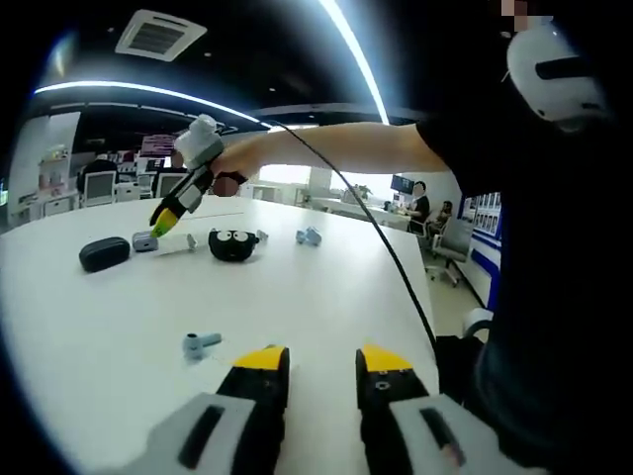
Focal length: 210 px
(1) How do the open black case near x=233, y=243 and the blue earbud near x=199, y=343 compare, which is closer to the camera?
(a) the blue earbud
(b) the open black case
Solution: (a) the blue earbud
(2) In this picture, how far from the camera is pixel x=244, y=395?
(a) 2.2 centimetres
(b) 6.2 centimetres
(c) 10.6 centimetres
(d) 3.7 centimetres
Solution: (b) 6.2 centimetres
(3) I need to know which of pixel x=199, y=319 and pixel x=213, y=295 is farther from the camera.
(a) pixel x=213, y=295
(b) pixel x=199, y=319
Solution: (a) pixel x=213, y=295
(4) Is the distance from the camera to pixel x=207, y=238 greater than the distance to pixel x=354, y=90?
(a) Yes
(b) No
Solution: (b) No
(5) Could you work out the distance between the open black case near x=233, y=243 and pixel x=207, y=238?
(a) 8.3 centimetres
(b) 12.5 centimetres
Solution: (b) 12.5 centimetres
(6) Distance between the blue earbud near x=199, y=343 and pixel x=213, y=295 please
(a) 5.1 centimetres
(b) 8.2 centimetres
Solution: (b) 8.2 centimetres
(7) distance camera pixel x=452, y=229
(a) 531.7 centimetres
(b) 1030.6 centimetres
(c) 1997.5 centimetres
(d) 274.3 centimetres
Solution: (d) 274.3 centimetres
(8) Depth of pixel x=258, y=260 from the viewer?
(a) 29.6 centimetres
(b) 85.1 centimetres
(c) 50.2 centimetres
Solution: (a) 29.6 centimetres
